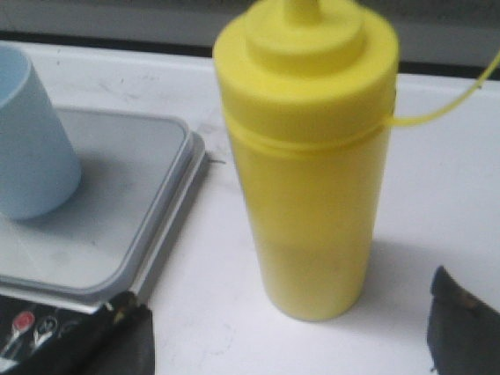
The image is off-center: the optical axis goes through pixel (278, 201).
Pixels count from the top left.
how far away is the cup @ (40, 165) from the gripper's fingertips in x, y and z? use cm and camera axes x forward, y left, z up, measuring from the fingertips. 11.5, 13.0, 5.1
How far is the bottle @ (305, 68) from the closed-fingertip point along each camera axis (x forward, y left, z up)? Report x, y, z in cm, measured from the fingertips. 1.0, -0.5, 7.1
